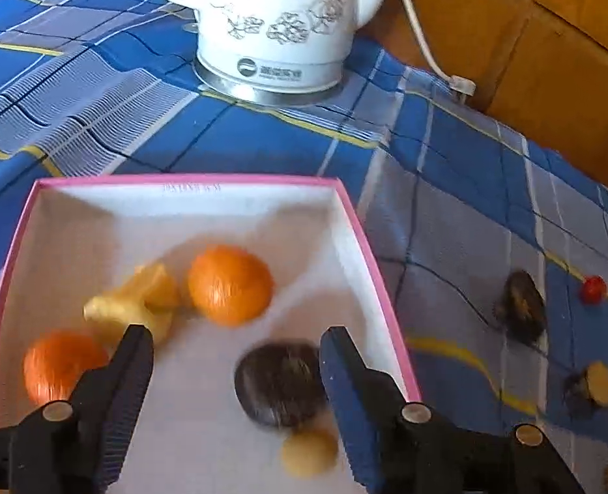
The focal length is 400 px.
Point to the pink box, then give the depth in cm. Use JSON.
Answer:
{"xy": [375, 270], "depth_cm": 21.0}

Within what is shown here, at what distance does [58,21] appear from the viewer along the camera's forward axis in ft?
1.302

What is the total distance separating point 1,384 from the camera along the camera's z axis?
0.132 meters

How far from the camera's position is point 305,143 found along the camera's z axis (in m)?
0.313

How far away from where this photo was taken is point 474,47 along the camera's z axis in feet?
1.412

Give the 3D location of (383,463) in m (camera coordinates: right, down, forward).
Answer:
(0.017, 0.042, 0.070)

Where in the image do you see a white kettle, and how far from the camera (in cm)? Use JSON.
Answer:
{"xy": [277, 3], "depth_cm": 27.6}

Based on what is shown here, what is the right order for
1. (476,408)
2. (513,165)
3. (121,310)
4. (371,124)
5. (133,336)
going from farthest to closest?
(513,165) > (371,124) > (476,408) > (121,310) > (133,336)

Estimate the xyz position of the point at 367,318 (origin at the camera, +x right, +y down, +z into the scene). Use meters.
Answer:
(0.035, 0.038, 0.210)

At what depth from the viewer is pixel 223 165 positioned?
276mm

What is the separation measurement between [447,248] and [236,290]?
0.532 ft

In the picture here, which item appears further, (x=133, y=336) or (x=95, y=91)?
(x=95, y=91)

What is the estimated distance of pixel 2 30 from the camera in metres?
0.364

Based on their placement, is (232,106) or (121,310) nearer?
(121,310)

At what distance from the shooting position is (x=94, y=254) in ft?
0.665

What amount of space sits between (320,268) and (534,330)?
15.1 cm

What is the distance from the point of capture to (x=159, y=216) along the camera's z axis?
0.230 meters

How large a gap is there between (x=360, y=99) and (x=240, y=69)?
131 millimetres

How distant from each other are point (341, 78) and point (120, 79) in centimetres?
23.2
